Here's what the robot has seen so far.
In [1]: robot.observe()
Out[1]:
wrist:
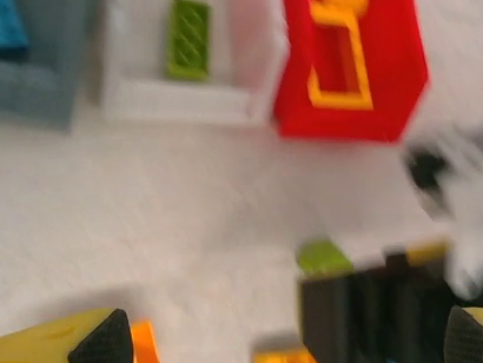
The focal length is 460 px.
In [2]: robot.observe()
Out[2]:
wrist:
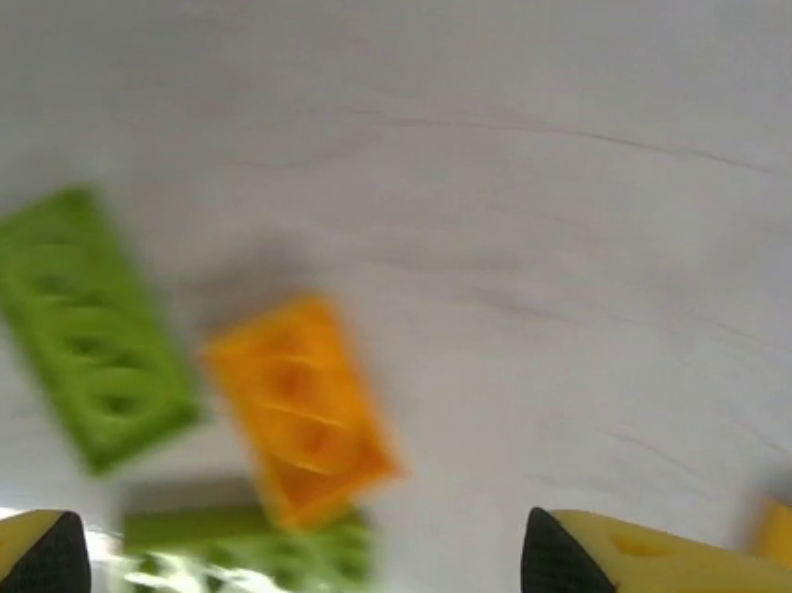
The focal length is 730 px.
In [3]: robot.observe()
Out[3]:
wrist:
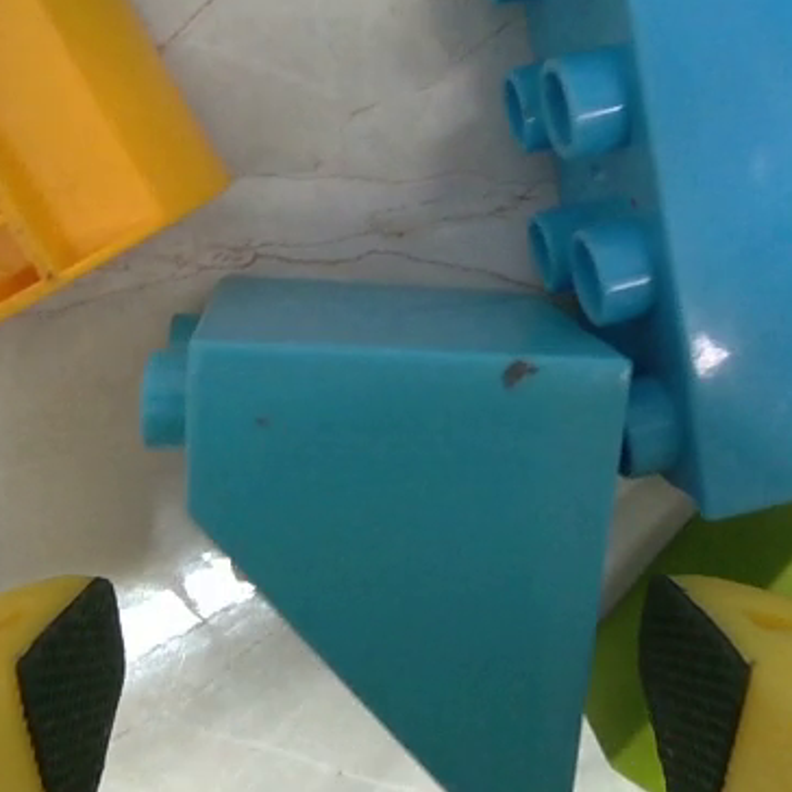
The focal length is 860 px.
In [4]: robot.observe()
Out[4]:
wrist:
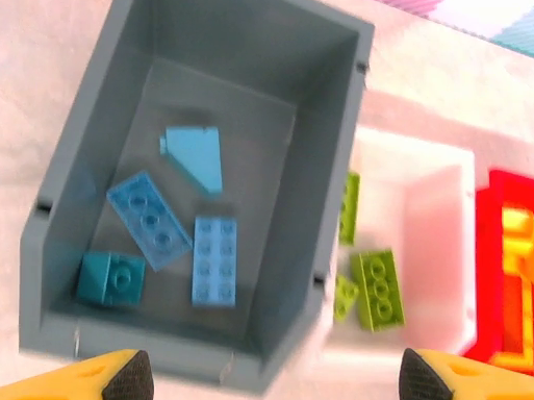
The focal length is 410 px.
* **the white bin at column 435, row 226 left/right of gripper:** right
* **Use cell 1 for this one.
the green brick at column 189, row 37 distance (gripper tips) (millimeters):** 310
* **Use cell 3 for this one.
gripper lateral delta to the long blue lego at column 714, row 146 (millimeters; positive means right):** 28
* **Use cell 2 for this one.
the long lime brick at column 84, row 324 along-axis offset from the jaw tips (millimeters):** 78
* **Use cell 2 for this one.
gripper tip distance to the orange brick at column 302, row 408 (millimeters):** 77
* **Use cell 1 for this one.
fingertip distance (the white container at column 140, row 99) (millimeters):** 251
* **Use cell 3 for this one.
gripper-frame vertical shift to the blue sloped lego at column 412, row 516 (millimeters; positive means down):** -22
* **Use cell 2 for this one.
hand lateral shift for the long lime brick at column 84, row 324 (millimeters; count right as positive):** -50
